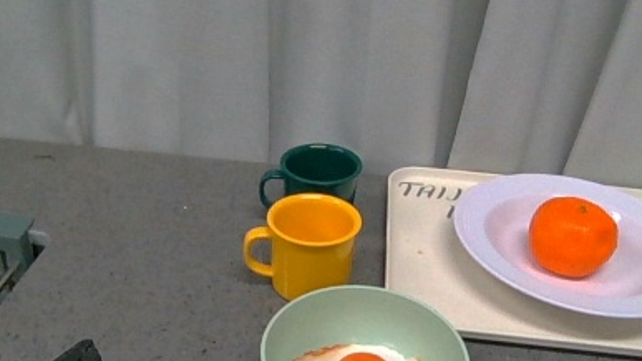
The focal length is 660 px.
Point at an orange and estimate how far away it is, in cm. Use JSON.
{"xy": [573, 235], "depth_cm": 56.5}
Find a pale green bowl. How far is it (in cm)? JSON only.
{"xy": [349, 313], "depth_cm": 48.5}
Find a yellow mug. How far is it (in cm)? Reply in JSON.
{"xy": [325, 219], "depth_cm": 57.0}
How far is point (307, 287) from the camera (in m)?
0.544
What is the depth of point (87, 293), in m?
0.556
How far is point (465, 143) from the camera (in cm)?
72.3
